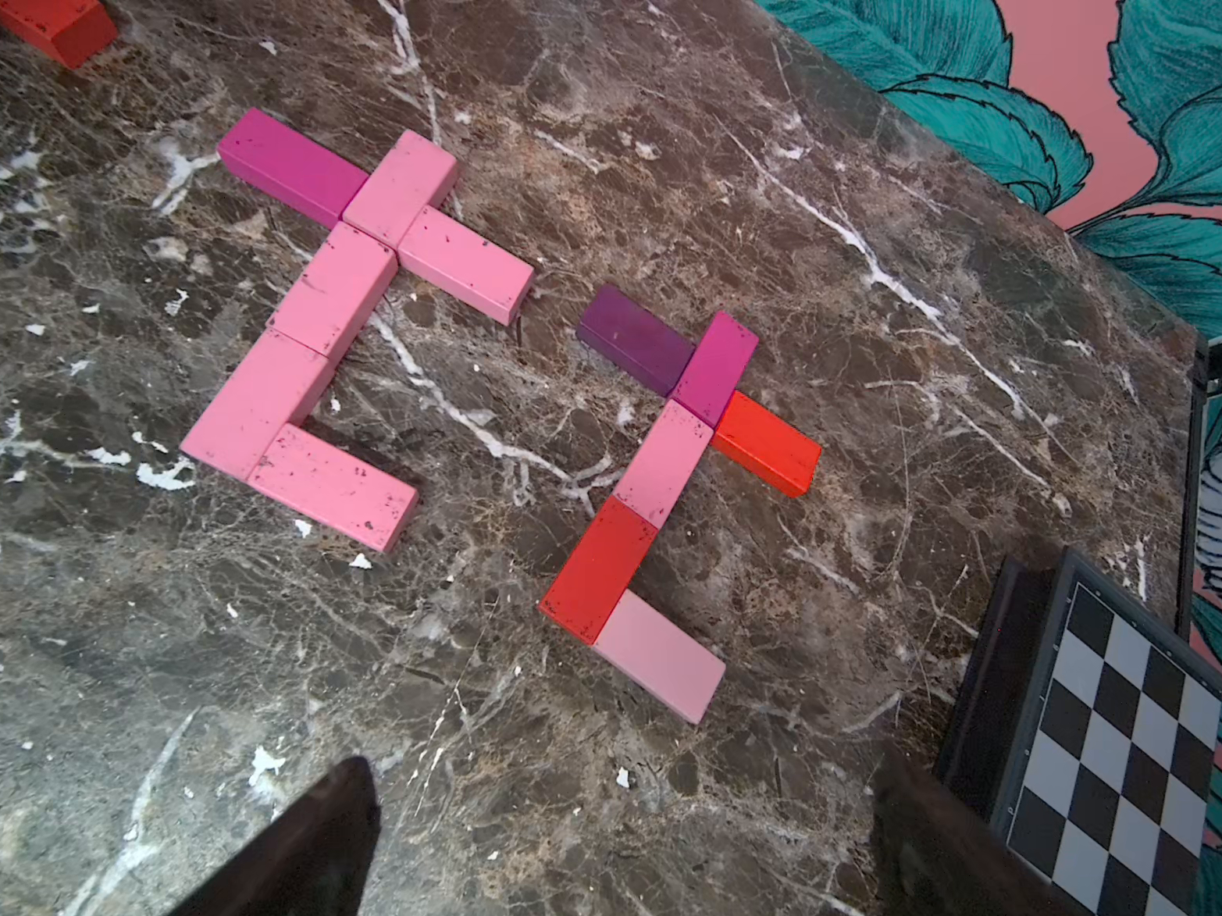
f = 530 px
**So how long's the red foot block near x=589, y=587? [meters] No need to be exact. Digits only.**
0.06

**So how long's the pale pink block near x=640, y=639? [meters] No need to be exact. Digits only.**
0.06

